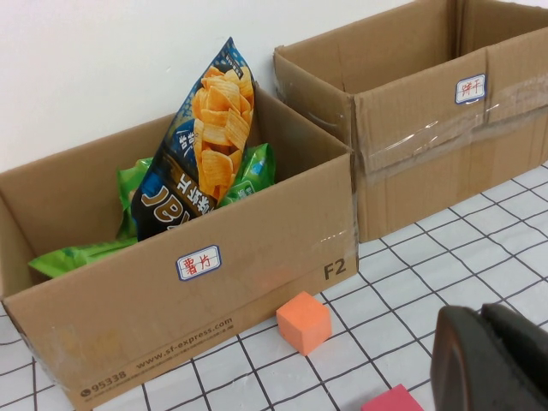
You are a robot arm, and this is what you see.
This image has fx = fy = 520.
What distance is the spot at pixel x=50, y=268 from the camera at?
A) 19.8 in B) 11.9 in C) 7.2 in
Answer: A
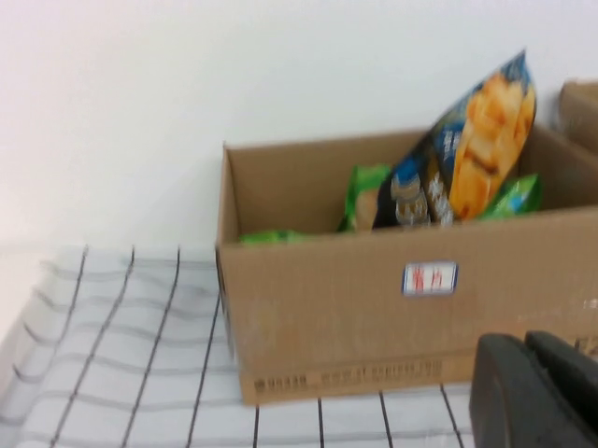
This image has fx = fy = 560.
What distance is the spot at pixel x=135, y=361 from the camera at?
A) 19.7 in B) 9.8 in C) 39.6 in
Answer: A
